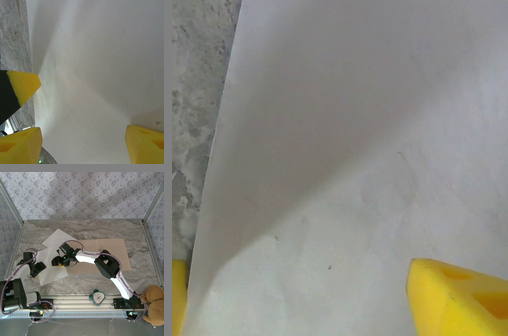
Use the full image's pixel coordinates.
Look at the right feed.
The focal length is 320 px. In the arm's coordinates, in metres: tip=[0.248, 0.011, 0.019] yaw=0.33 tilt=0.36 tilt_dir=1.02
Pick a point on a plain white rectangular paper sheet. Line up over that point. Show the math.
Plain white rectangular paper sheet: at (372, 123)
Going straight down, the gripper lands at: (290, 260)
Gap right in the image ≈ 0.025 m
Gap up in the image ≈ 0.043 m
Image right, in the arm's axes = (cos(yaw), sin(yaw)) = (cos(0.33), sin(0.33)) = (0.946, 0.324)
Image up, in the arm's axes = (-sin(yaw), cos(yaw)) = (-0.324, 0.946)
Move = gap right * image right + gap up * image up = 0.025 * (0.946, 0.324) + 0.043 * (-0.324, 0.946) = (0.010, 0.049) m
Goal = tip + move = (0.248, 0.011) + (0.010, 0.049) = (0.258, 0.060) m
Distance to move = sqrt(0.010^2 + 0.049^2) = 0.050 m
Lined up already (within 0.02 m)? 0.050 >= 0.02, so no
